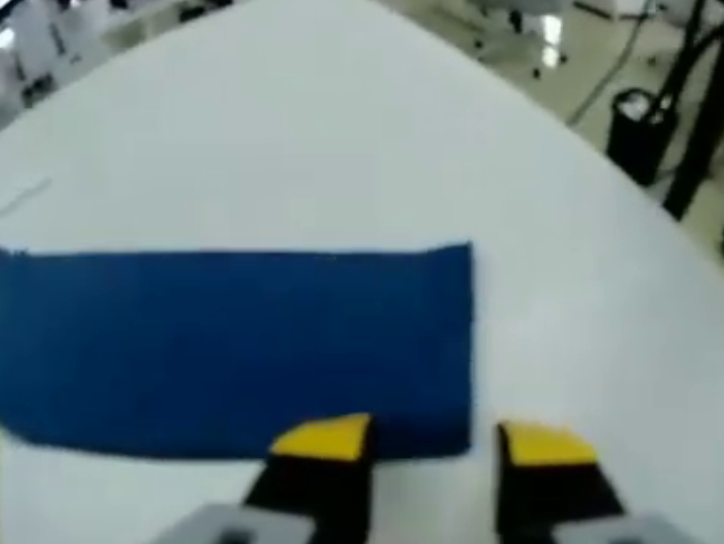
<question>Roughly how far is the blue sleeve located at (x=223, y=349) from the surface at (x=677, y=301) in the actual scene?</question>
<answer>19.5 cm</answer>
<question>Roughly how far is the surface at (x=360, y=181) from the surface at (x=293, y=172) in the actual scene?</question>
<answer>4.7 cm</answer>
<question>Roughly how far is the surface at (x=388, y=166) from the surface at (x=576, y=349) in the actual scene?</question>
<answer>14.4 cm</answer>
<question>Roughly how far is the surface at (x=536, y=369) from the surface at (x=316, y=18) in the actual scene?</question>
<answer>56.2 cm</answer>
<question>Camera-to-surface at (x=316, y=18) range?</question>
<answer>49.7 cm</answer>
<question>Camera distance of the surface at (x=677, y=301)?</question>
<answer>13.0 cm</answer>
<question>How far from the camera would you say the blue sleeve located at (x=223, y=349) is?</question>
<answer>16.2 cm</answer>
